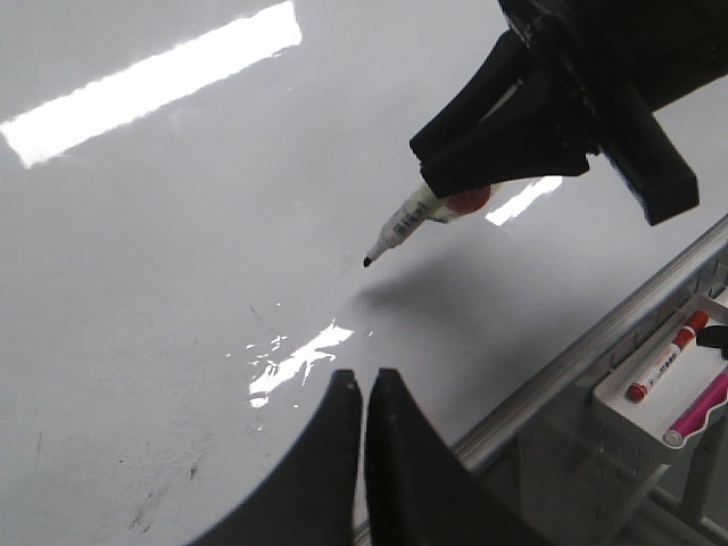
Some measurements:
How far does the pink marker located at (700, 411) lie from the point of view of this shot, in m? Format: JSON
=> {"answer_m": 0.504}
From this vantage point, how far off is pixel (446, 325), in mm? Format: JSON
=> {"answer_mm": 354}
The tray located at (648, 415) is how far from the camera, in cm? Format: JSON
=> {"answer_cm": 50.5}
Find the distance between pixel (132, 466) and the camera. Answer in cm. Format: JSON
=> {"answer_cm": 27.1}
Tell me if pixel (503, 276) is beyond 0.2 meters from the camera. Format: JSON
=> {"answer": true}
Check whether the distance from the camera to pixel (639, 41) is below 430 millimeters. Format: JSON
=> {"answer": true}
